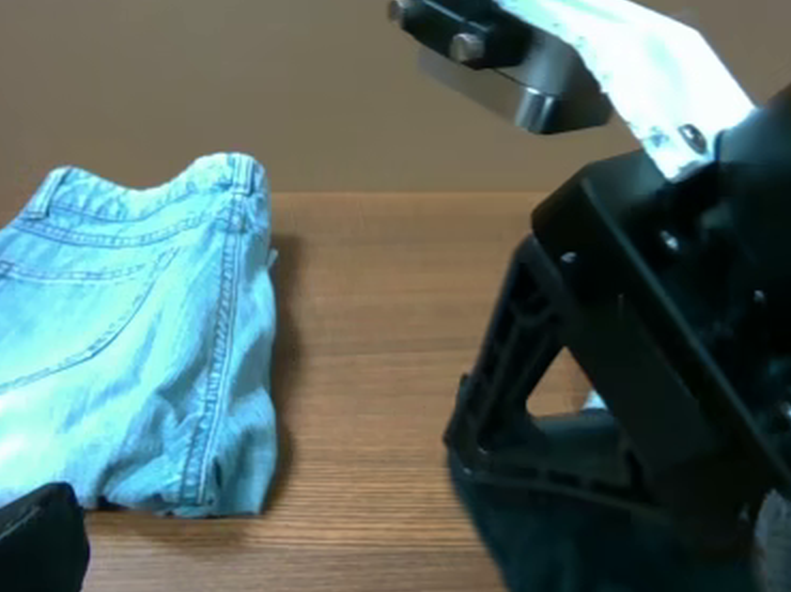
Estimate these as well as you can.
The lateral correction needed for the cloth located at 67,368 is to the left.
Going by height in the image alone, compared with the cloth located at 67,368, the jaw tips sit lower.
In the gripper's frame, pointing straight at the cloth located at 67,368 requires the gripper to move down.
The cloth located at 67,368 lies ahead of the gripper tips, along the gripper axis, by 21.8 cm.
